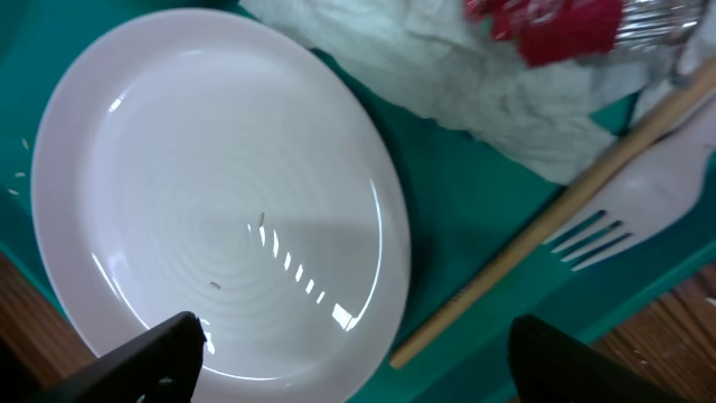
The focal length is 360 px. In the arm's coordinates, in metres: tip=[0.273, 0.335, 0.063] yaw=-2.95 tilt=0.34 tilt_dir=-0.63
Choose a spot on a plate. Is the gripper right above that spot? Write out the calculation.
Plate: pixel (219, 207)
Going straight down, the gripper lands at: (386, 262)
Gap right in the image ~ -0.083 m
Gap up in the image ~ 0.016 m
Image right, in the arm's axes = (cos(yaw), sin(yaw)) = (cos(-2.95), sin(-2.95)) = (-0.982, -0.190)
Image up, in the arm's axes = (-sin(yaw), cos(yaw)) = (0.190, -0.982)
Move = gap right * image right + gap up * image up = -0.083 * (-0.982, -0.190) + 0.016 * (0.190, -0.982) = (0.085, 0.000) m
Goal = tip + move = (0.273, 0.335) + (0.085, 0.000) = (0.358, 0.335) m
Distance to move = sqrt(0.085**2 + 0.000**2) = 0.085 m
Lined up (within 0.02 m)? 0.085 >= 0.02, so no
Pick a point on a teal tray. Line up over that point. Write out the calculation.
Teal tray: pixel (476, 196)
Going straight down, the gripper lands at: (386, 262)
Gap right in the image ~ 0.033 m
Gap up in the image ~ 0.027 m
Image right, in the arm's axes = (cos(yaw), sin(yaw)) = (cos(-2.95), sin(-2.95)) = (-0.982, -0.190)
Image up, in the arm's axes = (-sin(yaw), cos(yaw)) = (0.190, -0.982)
Move = gap right * image right + gap up * image up = 0.033 * (-0.982, -0.190) + 0.027 * (0.190, -0.982) = (-0.027, -0.033) m
Goal = tip + move = (0.273, 0.335) + (-0.027, -0.033) = (0.246, 0.302) m
Distance to move = sqrt((-0.027)**2 + (-0.033)**2) = 0.043 m
Lined up before moving (within 0.02 m)? 0.043 >= 0.02, so no
